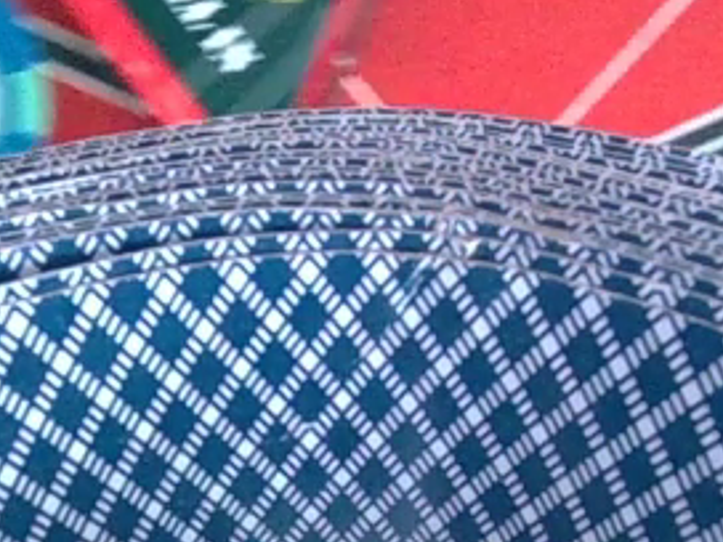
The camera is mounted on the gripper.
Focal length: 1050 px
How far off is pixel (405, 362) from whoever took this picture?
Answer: 2.3 inches
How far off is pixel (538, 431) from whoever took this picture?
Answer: 2.4 inches
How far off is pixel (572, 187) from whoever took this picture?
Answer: 2.6 inches
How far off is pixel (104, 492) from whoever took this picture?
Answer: 2.3 inches
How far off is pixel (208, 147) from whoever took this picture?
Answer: 2.7 inches
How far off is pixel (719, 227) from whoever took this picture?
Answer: 2.4 inches
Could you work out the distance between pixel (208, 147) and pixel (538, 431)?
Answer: 1.1 inches
